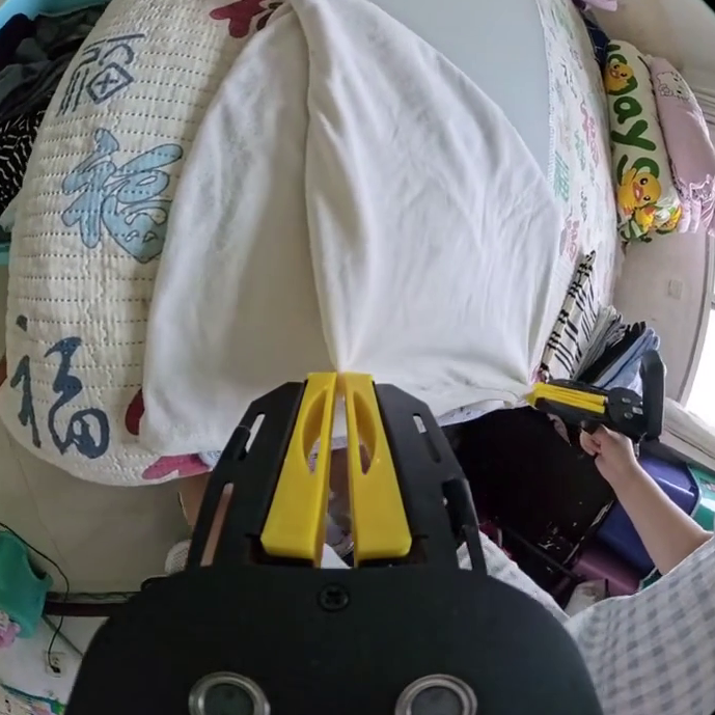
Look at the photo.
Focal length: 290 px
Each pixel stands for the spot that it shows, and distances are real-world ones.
The spot at pixel <444, 198> to the spot at pixel <505, 332>, how far? Roughly is fine.

221 mm

I'm wondering how far the spot at pixel <284, 208> is from the spot at pixel <227, 530>. Roughly is fine.

184 mm

Quick one: depth of the spot at pixel <183, 197>? Roughly is fine.

142 mm

Is the spot at pixel <444, 198> more remote from the camera than the spot at pixel <505, 332>? Return a boolean.

false

How far apart are the spot at pixel <183, 197> and the spot at pixel <106, 230> in real space, point to point? Roughly is fine.

52 mm

Along the viewing direction, how far away is the spot at pixel <227, 530>? Roughly is fine.

59 mm

Camera-to-spot at pixel <284, 208> range? Roughly is fine.

176 mm

Given 90 mm, is the spot at pixel <106, 230> nearer the camera than that? Return a boolean.

false

